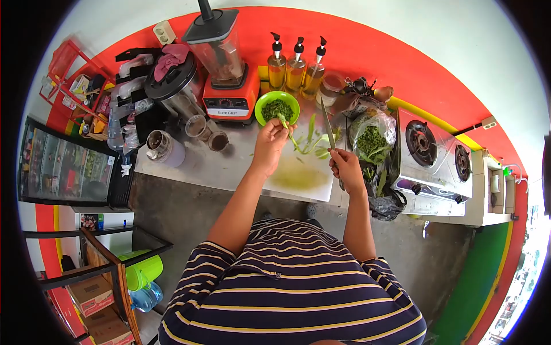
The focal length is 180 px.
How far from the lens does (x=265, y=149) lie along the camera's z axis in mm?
402

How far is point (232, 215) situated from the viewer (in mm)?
380

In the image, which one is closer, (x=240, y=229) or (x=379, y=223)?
(x=240, y=229)

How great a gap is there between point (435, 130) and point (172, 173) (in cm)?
128.1

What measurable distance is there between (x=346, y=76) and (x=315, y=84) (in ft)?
0.427

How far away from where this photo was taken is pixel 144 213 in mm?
1293

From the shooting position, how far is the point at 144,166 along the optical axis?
630 millimetres

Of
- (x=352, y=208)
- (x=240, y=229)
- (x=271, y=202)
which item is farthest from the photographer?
(x=271, y=202)

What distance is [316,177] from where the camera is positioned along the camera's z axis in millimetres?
678

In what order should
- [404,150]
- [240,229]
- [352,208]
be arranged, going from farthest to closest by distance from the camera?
[404,150], [352,208], [240,229]

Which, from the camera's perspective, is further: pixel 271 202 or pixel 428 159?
pixel 271 202

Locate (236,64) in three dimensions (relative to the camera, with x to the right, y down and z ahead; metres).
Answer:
(-0.133, -0.294, 0.391)

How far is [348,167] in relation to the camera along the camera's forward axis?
0.456 metres

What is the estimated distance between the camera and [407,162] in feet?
1.969

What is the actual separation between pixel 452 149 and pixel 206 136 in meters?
1.208

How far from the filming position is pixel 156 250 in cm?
112.5

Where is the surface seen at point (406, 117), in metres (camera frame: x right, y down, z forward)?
(0.533, -0.253, 0.618)

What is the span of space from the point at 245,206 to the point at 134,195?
1727 millimetres

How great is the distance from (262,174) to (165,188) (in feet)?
4.798

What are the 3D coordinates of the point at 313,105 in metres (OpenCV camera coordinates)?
(0.126, -0.327, 0.782)

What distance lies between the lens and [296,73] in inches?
22.23

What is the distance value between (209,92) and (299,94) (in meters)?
0.379

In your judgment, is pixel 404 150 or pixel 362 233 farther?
pixel 404 150
